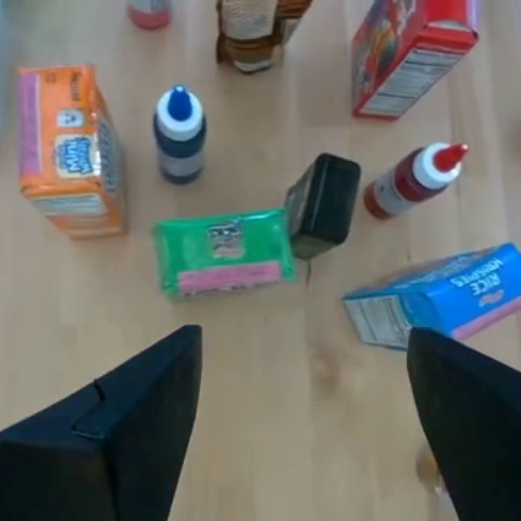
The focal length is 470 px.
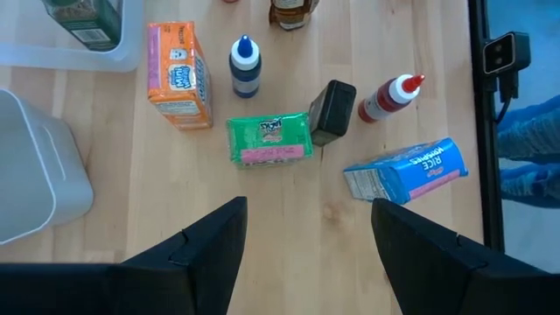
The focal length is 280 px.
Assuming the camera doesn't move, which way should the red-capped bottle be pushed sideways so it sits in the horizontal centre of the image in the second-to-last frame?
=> Left
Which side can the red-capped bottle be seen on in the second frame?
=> Right
